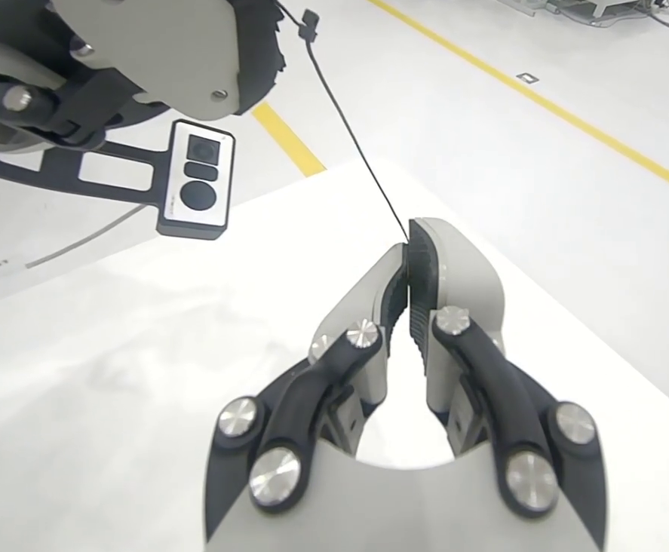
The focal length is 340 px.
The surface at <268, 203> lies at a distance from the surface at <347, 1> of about 3.0 m.
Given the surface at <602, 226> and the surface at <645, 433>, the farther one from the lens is the surface at <602, 226>.
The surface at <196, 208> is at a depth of 0.2 m.
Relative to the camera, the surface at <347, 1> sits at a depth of 2.5 m.
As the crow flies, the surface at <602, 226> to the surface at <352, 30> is 2.1 m.
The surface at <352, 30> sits 2.2 m from the camera.
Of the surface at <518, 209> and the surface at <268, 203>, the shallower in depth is the surface at <268, 203>.
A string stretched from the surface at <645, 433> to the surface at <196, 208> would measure 0.4 m.
